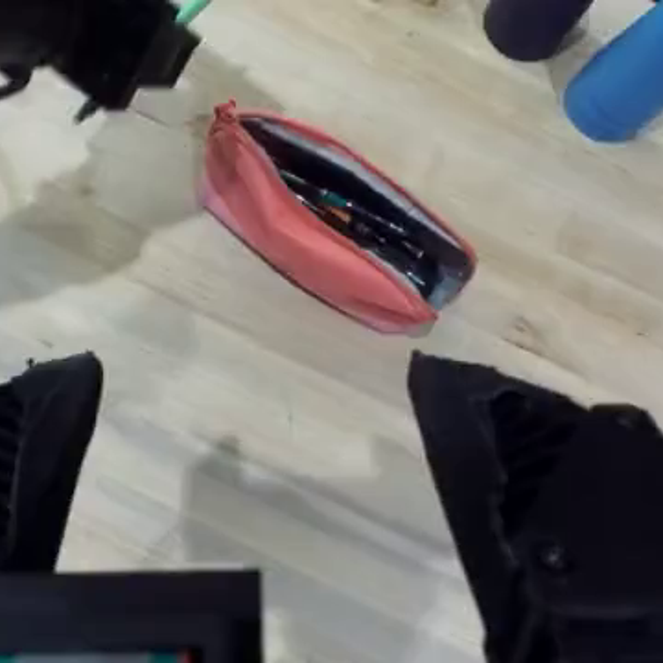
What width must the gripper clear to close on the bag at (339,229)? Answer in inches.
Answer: 4.0 inches.
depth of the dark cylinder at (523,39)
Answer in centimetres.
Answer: 58.5 centimetres.
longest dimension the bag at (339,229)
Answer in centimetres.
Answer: 22.2 centimetres.
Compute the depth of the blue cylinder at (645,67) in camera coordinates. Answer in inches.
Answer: 20.2 inches.
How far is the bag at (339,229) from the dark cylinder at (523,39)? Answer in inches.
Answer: 10.1 inches.
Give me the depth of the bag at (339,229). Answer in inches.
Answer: 20.1 inches.
